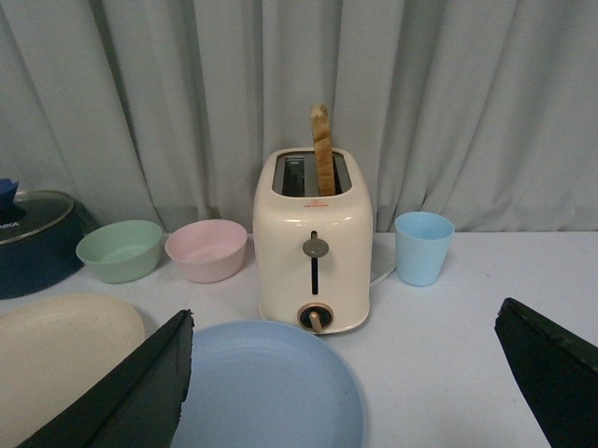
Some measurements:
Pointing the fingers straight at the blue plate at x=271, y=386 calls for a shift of 1.4 in to the left and 10.0 in down.
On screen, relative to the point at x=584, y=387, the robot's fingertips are higher.
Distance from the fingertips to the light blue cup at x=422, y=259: 16.2 in.
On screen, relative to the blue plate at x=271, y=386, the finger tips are higher.
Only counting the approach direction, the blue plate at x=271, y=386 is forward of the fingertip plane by 6.6 in.
